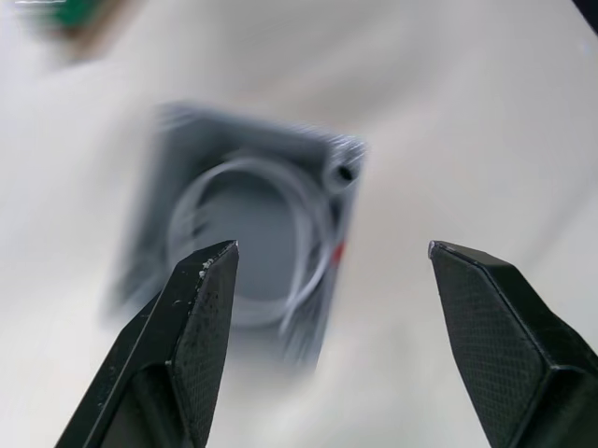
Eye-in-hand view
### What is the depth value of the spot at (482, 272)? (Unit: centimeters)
The depth of the spot at (482, 272) is 7.2 centimeters.

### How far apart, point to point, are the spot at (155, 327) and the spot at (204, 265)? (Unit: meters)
The vector from the spot at (155, 327) to the spot at (204, 265) has a length of 0.017 meters.

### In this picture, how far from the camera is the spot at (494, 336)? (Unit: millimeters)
The spot at (494, 336) has a depth from the camera of 67 millimeters.

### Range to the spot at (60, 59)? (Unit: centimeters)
The spot at (60, 59) has a depth from the camera of 18.6 centimeters.

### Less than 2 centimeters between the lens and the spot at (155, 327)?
no

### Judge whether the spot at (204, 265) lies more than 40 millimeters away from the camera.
yes

